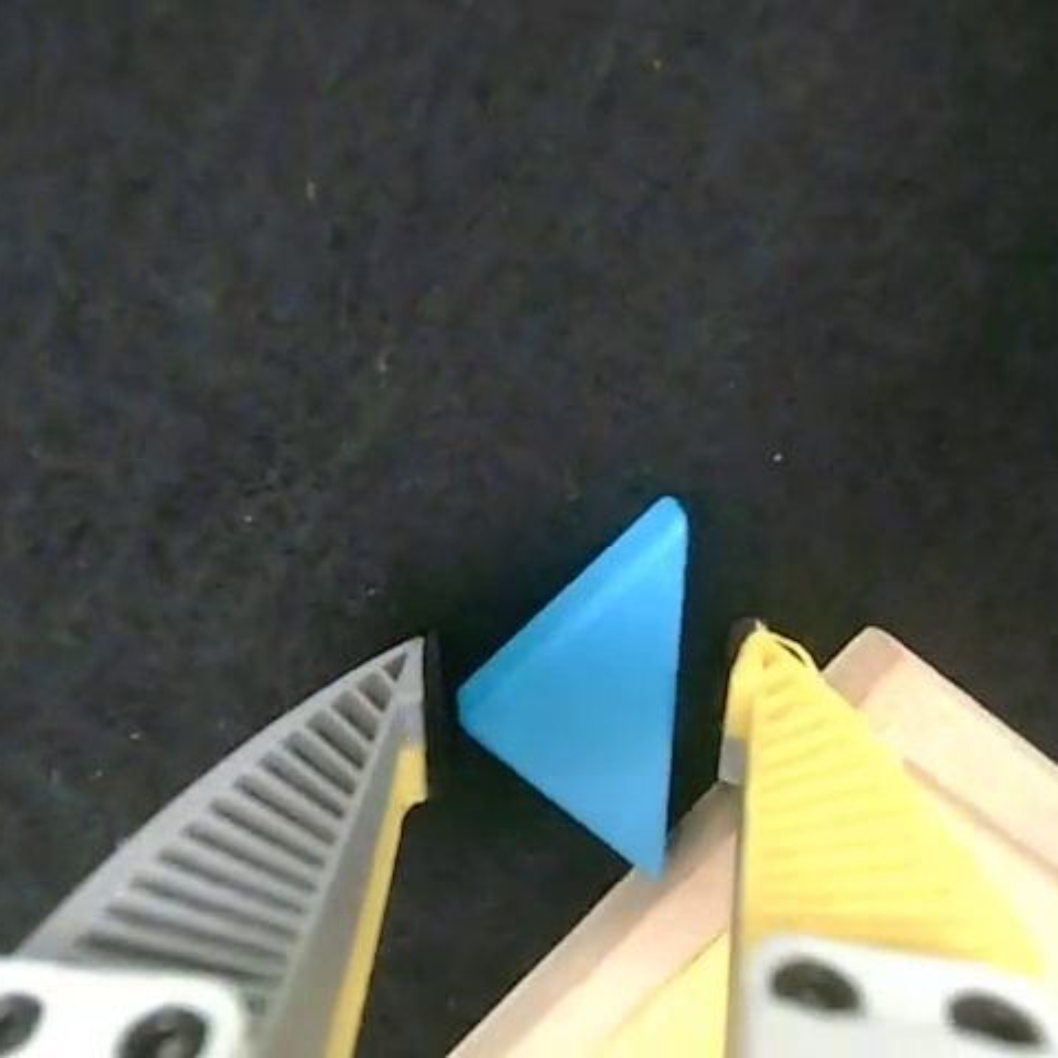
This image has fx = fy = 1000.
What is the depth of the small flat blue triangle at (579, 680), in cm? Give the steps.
Actual size: about 2.3 cm
Edge pixels: (472, 673), (678, 687)
Size in the image = sqrt((678 - 472)^2 + (687 - 673)^2) = 206 px
Distance from the camera = focal length * actual size / size in the image = 1000 * 2.3 / 206 = 11.2 cm
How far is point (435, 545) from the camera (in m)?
0.106
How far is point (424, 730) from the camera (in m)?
0.108
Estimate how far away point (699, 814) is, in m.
0.124
